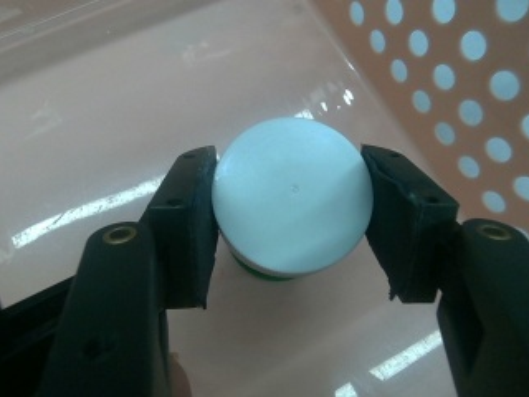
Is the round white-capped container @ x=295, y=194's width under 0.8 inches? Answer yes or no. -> No.
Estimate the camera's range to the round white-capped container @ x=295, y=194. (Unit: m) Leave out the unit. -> 0.082
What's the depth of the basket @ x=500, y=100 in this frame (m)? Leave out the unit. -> 0.106
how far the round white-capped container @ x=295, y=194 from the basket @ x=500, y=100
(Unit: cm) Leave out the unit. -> 7.3
